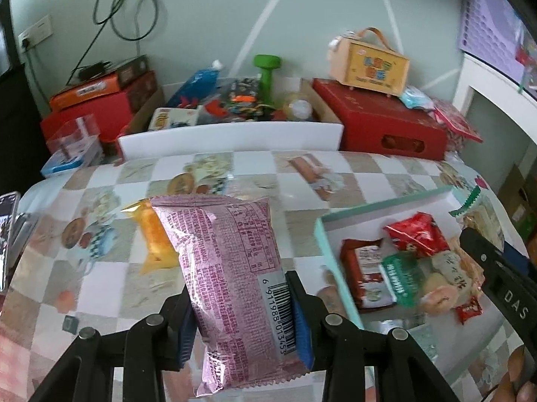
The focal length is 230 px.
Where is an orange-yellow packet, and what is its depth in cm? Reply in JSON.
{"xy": [156, 238], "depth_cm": 21.2}
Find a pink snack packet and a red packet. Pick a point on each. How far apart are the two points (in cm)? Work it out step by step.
Pink snack packet: at (220, 260), depth: about 9.0 cm
Red packet: at (416, 236), depth: about 19.4 cm
Difference across the image: about 19.6 cm
Depth difference = 19.4 - 9.0 = 10.4 cm
Straight-line distance = sqrt(difference across the image^2 + depth difference^2) = sqrt(19.6^2 + 10.4^2) = 22.2 cm
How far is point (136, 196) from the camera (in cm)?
30.1
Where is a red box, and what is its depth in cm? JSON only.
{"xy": [385, 118], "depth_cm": 39.0}
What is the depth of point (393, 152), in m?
0.425
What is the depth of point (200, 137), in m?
0.368
